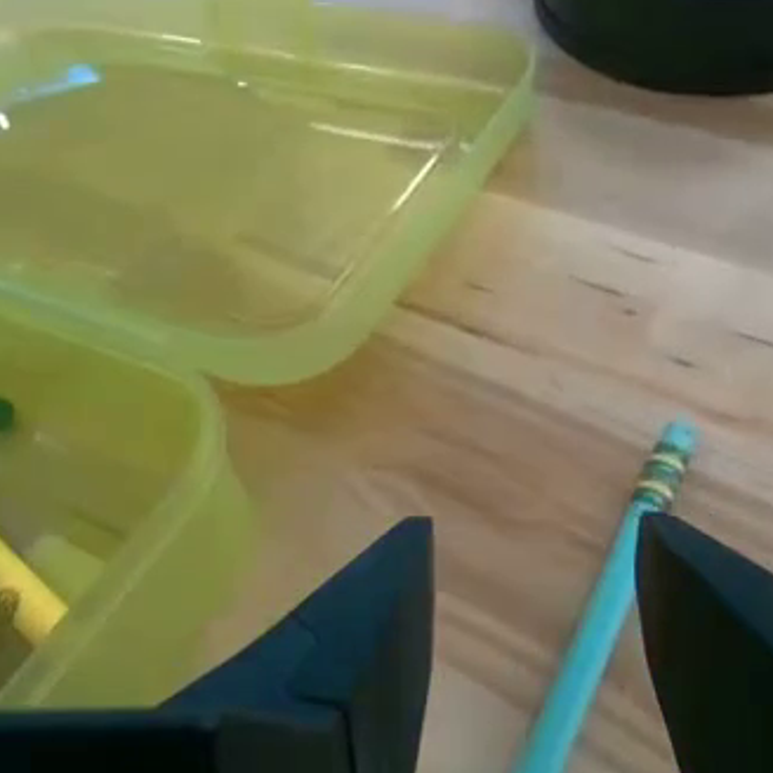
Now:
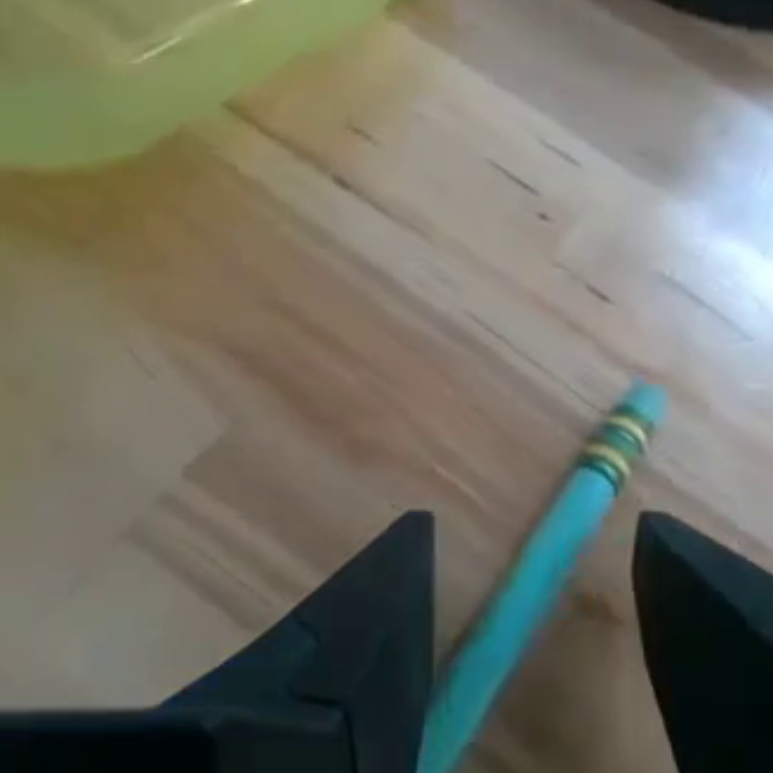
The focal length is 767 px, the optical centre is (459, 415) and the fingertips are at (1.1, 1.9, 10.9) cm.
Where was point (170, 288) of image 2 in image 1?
[374, 440]
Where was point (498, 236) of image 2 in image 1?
[595, 338]
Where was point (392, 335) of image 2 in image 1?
[526, 436]
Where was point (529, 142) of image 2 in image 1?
[610, 255]
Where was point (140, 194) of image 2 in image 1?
[344, 380]
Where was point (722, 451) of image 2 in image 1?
out of view
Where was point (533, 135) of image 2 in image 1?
[613, 248]
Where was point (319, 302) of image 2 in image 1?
[471, 424]
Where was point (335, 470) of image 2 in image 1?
[502, 546]
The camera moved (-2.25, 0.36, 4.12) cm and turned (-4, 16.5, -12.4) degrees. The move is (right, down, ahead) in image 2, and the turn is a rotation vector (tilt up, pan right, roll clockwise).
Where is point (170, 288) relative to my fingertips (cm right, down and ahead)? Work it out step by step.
Match in image 1: (374, 440)
Lens distortion: small
Without the rotation = (374, 440) rotated by (4, -16.5, 12.4) degrees = (140, 341)
Parallax in y = 341 - 288 = 53 px
Pixels from centre = 341 - 415 = -74 px
Depth = (focal length × move down - pixels from centre × move ahead) / parallax = (767 × 0.36 - (-74) × 4.12) / 53 = (276.12 - (-304.88)) / 53 = 581 / 53 = 11.0 cm
Right of the camera = (x - centre x) × depth / focal length = (170 - 459) × 11.0 / 767 = -4.1 cm
Down from the camera = (y - centre y) × depth / focal length = (288 - 415) × 11.0 / 767 = -1.8 cm
From the fingertips = (right, down, depth) - fingertips = (-4.1, -1.8, 11.0) - (1.1, 1.9, 10.9) = (-5.2, -3.7, 0.1) cm
Between the fingers? no
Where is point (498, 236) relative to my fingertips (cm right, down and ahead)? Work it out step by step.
Match in image 1: (595, 338)
Lens distortion: small
Without the rotation = (595, 338) rotated by (4, -16.5, 12.4) degrees = (393, 292)
Parallax in x = 393 - 498 = -105 px
Pixels from centre = 393 - 459 = -66 px
Depth = (focal length × move right - pixels from centre × move ahead) / parallax = (767 × (-2.25) - (-66) × 4.12) / (-105) = (-1725.75 - (-271.92)) / (-105) = -1453.83 / (-105) = 13.8 cm
Right of the camera = (x - centre x) × depth / focal length = (498 - 459) × 13.8 / 767 = 0.7 cm
Down from the camera = (y - centre y) × depth / focal length = (236 - 415) × 13.8 / 767 = -3.2 cm
From the fingertips = (right, down, depth) - fingertips = (0.7, -3.2, 13.8) - (1.1, 1.9, 10.9) = (-0.4, -5.1, 2.9) cm
Between the fingers? no
